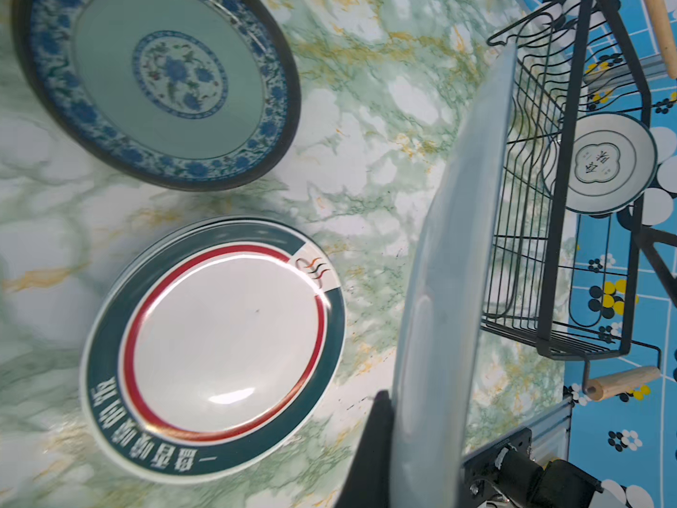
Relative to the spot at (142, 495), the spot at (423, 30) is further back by 98 millimeters.
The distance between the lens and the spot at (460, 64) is 419 millimeters.
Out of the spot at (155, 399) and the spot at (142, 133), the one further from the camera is the spot at (155, 399).
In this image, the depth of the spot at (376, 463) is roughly 70 millimeters.
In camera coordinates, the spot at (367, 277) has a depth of 368 millimeters.
